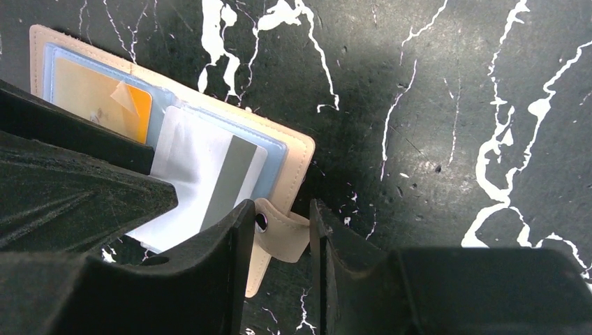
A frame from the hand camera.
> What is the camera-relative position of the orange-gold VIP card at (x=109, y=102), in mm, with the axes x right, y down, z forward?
[-99, -36, 159]
